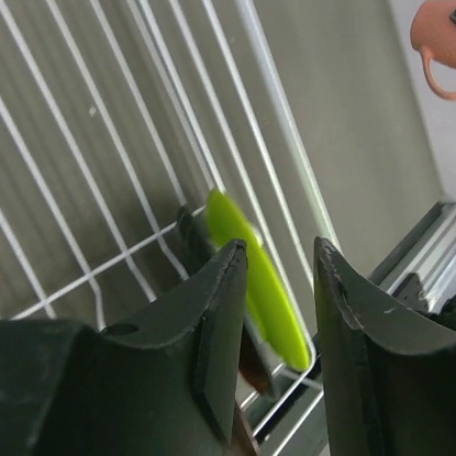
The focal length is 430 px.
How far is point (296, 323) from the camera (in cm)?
26.5
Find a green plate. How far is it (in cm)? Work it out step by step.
Pixel: (268, 307)
Edge pixels: (212, 192), (303, 371)
Apparent span = sqrt((303 - 212)^2 + (371 - 192)^2) = 201 px
Physical span ≈ 13.7 cm
Depth = focal length * physical span / apparent span = 430 * 13.7 / 201 = 29.3 cm
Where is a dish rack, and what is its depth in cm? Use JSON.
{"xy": [88, 107], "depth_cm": 32.4}
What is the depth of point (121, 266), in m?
0.332
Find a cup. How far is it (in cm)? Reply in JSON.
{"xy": [440, 41], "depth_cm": 37.8}
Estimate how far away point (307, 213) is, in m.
0.488
